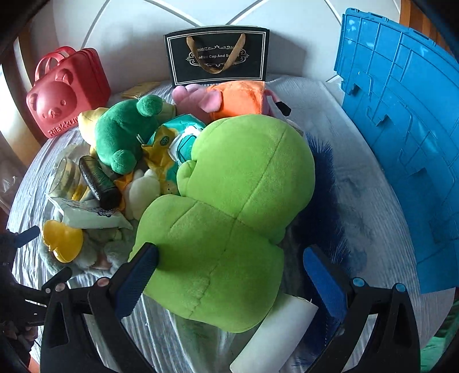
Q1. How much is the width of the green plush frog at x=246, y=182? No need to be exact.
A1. Approximately 10 centimeters.

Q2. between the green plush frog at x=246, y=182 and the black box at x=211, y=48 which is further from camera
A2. It's the black box.

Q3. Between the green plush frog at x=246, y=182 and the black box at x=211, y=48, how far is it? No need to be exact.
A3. Close to 45 centimeters.

